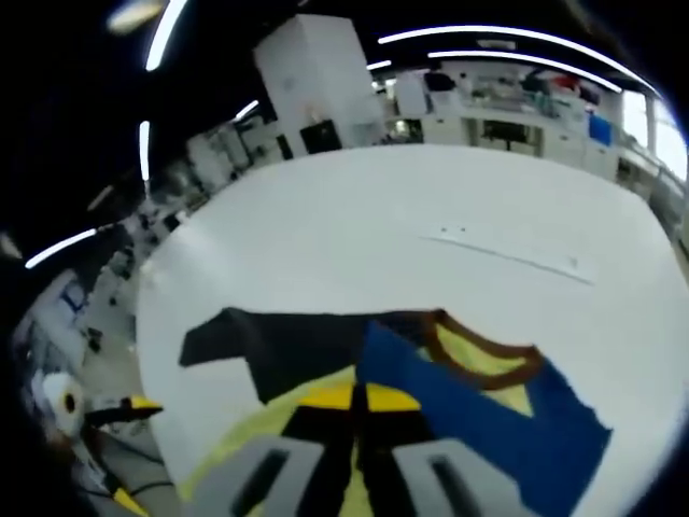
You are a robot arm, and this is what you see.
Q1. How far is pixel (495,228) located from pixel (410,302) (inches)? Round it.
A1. 8in

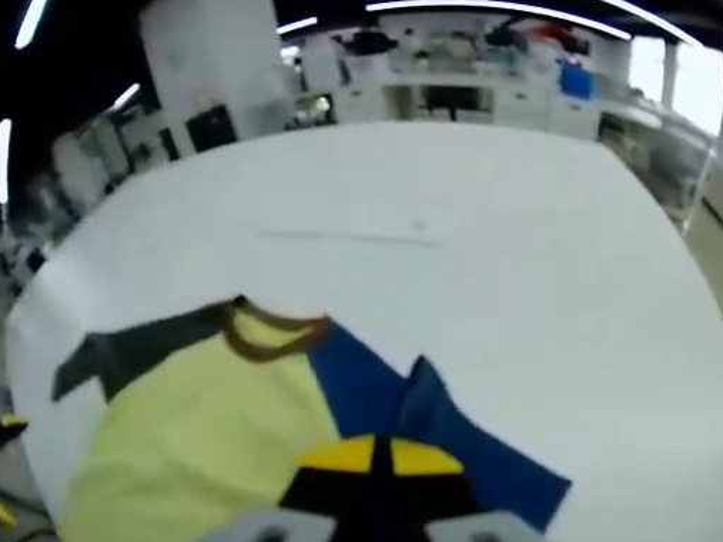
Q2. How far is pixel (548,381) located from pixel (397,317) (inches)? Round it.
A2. 6in

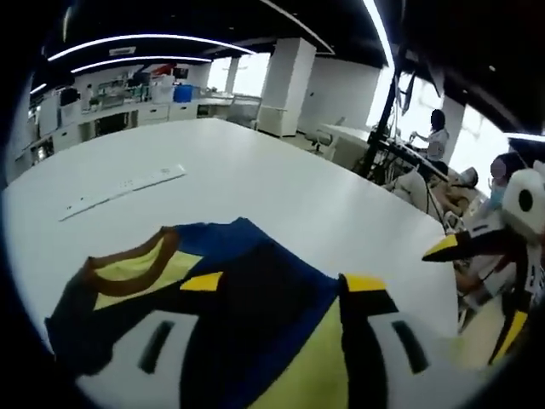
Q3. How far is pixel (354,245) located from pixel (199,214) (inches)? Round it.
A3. 9in

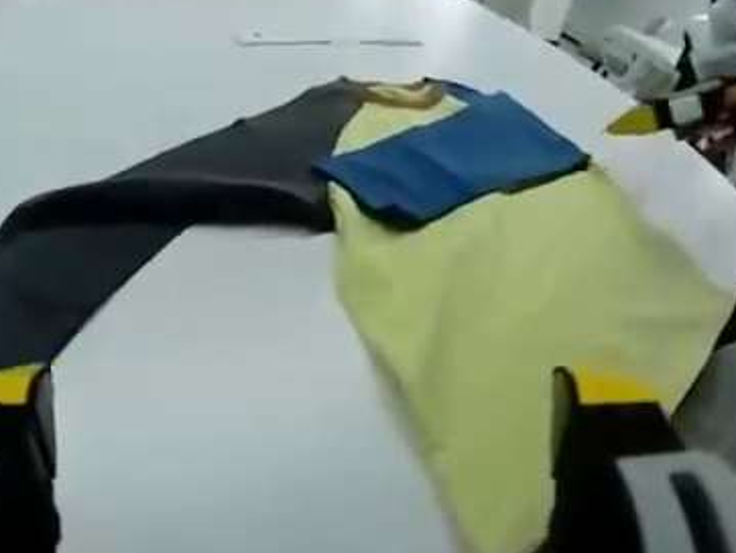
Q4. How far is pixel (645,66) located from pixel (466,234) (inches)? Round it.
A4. 99in

